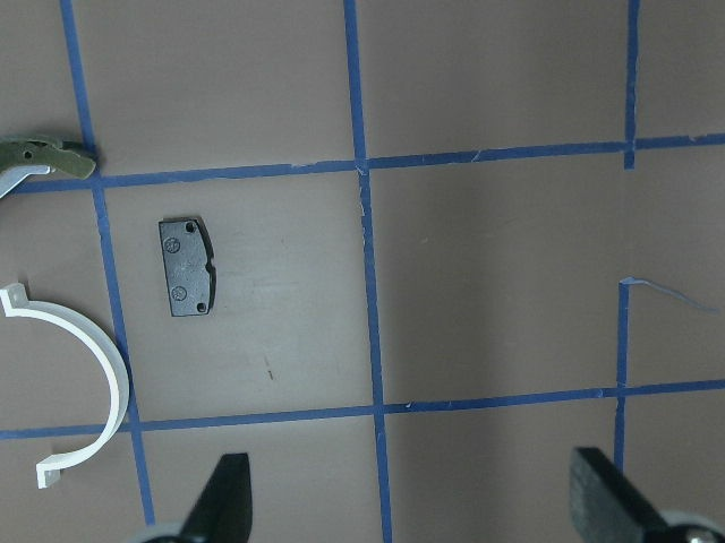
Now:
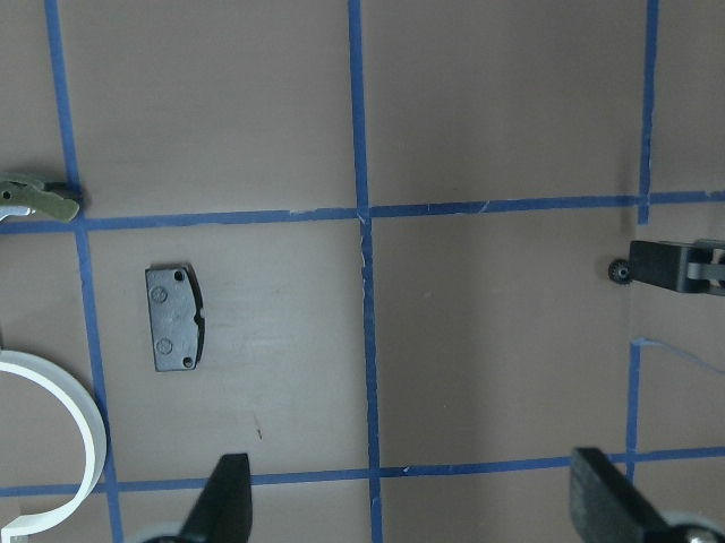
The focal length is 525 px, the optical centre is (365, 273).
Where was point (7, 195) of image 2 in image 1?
[28, 155]
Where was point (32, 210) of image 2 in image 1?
[51, 169]
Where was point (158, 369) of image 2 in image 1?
[173, 314]
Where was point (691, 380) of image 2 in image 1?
[677, 318]
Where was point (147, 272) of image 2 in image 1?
[161, 224]
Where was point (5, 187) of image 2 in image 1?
[26, 147]
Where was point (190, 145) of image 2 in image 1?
[197, 103]
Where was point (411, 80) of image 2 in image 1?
[404, 34]
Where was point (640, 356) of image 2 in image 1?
[629, 295]
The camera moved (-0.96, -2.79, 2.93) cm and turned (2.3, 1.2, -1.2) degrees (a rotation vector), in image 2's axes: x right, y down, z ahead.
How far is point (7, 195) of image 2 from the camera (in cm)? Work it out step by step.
In image 1: (28, 155)
Lens distortion: small
Without the rotation = (28, 155) rotated by (-2.3, -1.2, 1.2) degrees = (18, 168)
Shift in y = 168 - 195 = -27 px
Pixels from centre = 168 - 273 = -105 px
Depth = (focal length * move down - pixels from centre * move ahead) / shift = (525 * (-2.79) - (-105) * 2.93) / (-27) = (-1464.75 - (-307.65)) / (-27) = -1157.1 / (-27) = 42.9 cm
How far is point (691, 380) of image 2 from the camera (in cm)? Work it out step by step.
In image 1: (677, 318)
Lens distortion: small
Without the rotation = (677, 318) rotated by (-2.3, -1.2, 1.2) degrees = (662, 345)
Shift in y = 345 - 380 = -35 px
Pixels from centre = 345 - 273 = 72 px
Depth = (focal length * move down - pixels from centre * move ahead) / shift = (525 * (-2.79) - 72 * 2.93) / (-35) = (-1464.75 - 210.96) / (-35) = -1675.71 / (-35) = 47.9 cm
